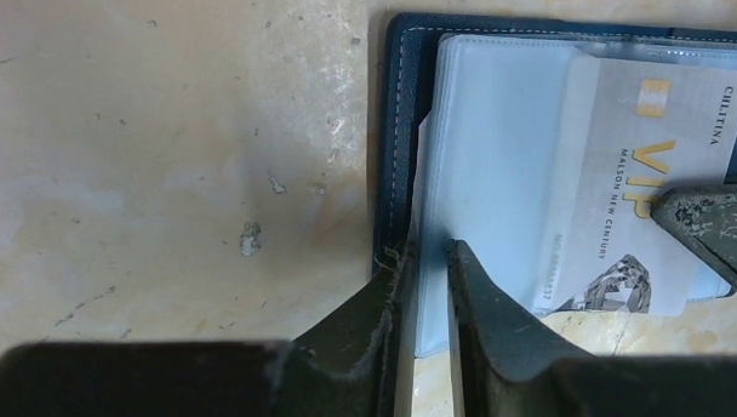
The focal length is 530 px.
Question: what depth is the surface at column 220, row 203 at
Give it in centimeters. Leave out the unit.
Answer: 12.8

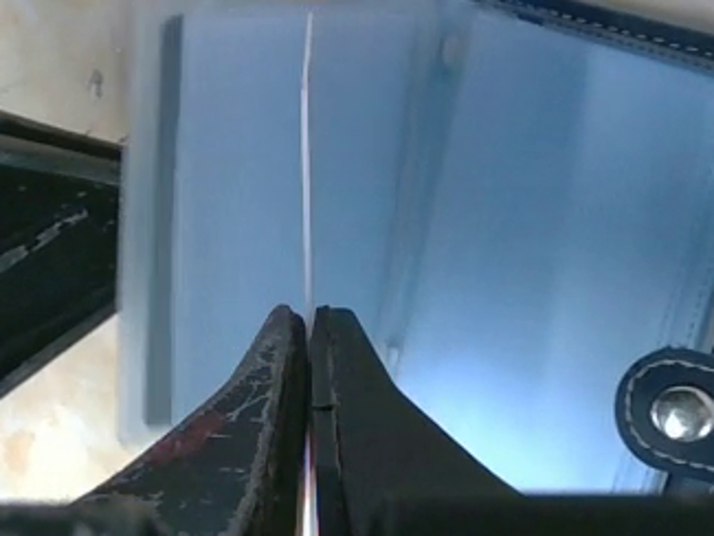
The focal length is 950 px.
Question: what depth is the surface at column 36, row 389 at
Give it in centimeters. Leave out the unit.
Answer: 31.9

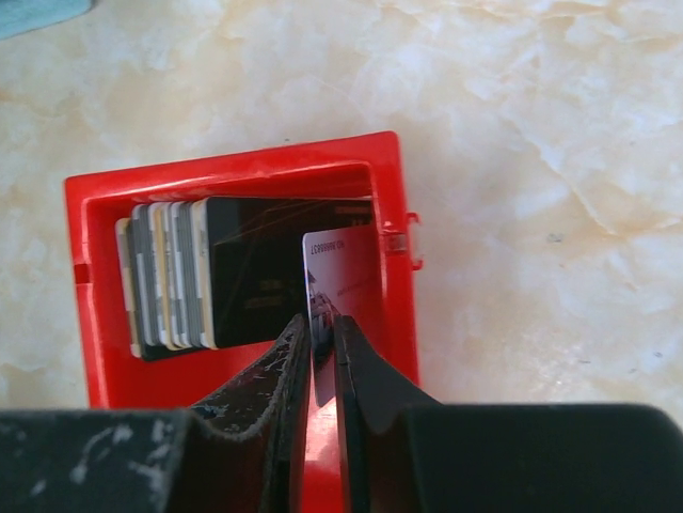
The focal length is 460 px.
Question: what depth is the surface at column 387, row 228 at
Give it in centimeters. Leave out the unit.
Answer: 14.1

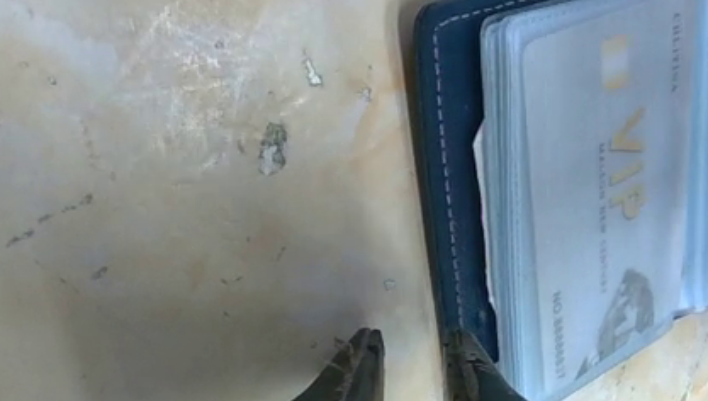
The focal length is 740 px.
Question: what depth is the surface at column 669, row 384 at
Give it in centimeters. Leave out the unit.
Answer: 22.1

